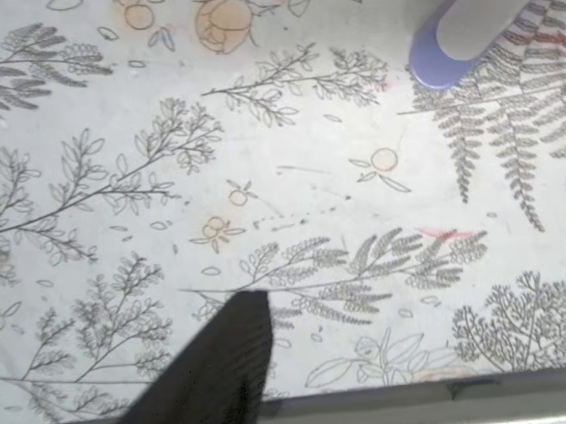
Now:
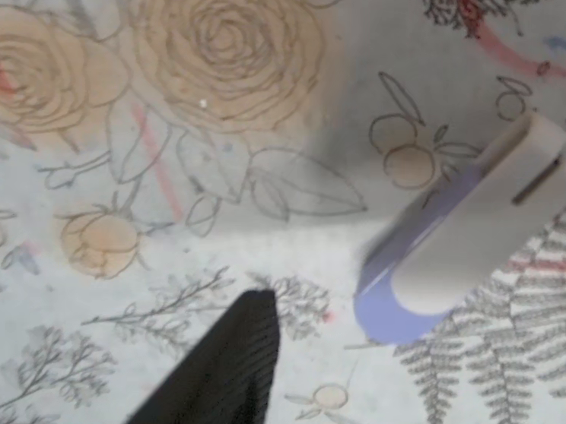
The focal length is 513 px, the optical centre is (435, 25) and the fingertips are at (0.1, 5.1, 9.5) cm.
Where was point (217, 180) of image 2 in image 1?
out of view
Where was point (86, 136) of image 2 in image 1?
out of view
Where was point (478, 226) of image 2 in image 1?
out of view
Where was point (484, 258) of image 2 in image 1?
[502, 11]
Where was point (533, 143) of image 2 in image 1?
out of view
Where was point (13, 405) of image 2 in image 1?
[139, 172]
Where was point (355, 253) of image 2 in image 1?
[408, 29]
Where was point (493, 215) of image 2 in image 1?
out of view
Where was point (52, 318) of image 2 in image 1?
[179, 91]
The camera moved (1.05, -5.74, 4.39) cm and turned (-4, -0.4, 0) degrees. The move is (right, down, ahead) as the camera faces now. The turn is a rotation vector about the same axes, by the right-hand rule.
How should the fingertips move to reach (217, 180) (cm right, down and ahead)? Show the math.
In image 1: out of view, so can't triangulate
Estimated depth: about 10.9 cm
Right of the camera: about -4.6 cm
Down from the camera: about 3.1 cm
From the fingertips = (right, down, depth) - fingertips = (-4.6, 3.1, 10.9) - (0.1, 5.1, 9.5) = (-4.7, -2.0, 1.4) cm
Would closing now pinch that exact spot? no
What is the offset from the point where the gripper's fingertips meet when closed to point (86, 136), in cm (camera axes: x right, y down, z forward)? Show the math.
In image 1: out of view, so can't triangulate
Estimated depth: about 10.6 cm
Right of the camera: about -7.2 cm
Down from the camera: about 2.1 cm
From the fingertips = (right, down, depth) - fingertips = (-7.2, 2.1, 10.6) - (0.1, 5.1, 9.5) = (-7.3, -3.0, 1.1) cm
Would closing now pinch that exact spot? no
